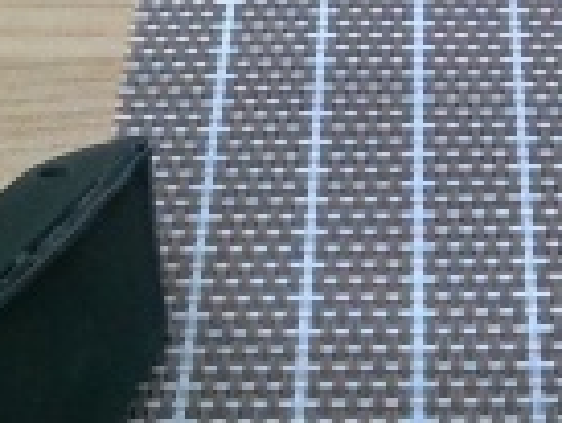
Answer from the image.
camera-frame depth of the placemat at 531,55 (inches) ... 4.3
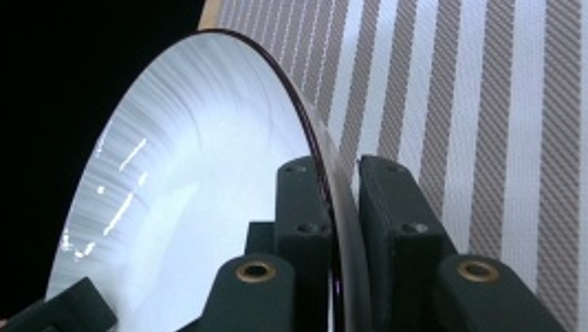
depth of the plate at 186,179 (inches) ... 7.6
